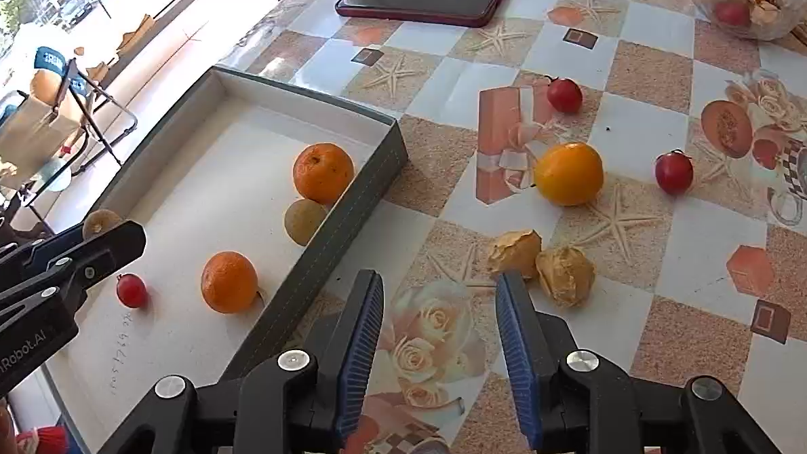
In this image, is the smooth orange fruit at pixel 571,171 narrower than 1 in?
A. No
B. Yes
A
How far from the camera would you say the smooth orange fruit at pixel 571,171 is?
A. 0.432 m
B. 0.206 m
B
